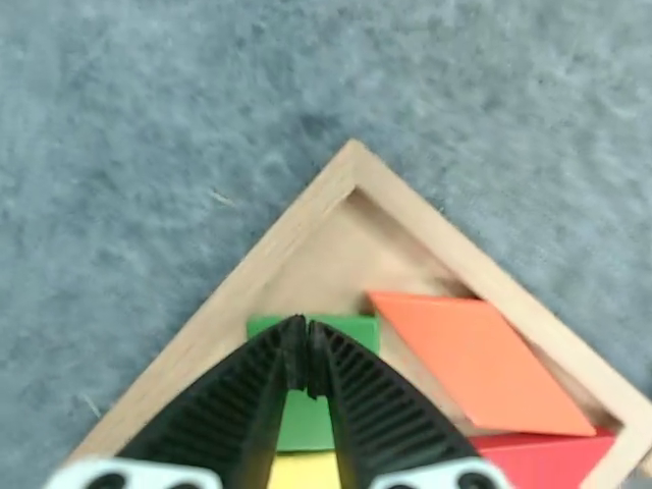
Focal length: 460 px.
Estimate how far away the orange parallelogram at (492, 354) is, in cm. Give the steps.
Actual size ≈ 2.5 cm
Edge pixels: (448, 392), (517, 334)
Size in pixels = sqrt((517 - 448)^2 + (392 - 334)^2) = 90 px
Depth = focal length * actual size / size in pixels = 460 * 2.5 / 90 = 12.8 cm
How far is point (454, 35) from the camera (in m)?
0.14
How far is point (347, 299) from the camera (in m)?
0.13
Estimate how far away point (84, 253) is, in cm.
12.9
